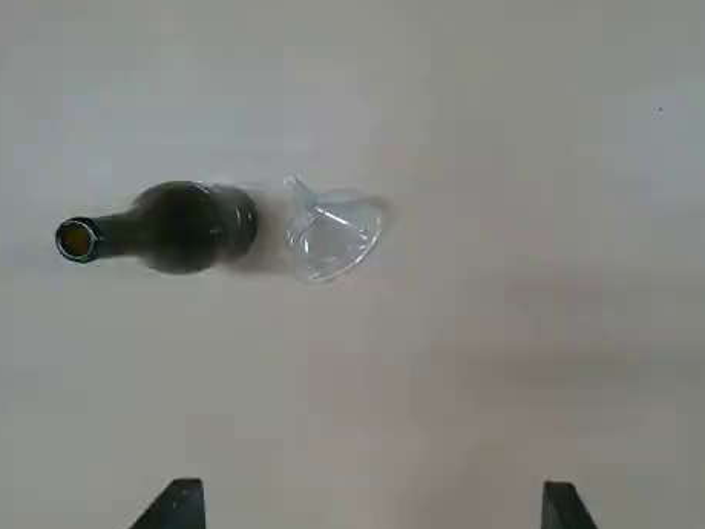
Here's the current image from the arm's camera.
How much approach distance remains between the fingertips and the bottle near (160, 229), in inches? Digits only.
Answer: 12.8
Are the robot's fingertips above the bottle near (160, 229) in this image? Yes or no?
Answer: no
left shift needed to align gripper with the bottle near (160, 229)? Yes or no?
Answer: yes
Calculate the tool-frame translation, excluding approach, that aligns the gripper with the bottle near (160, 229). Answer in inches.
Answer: 7.7 left, 2.6 up
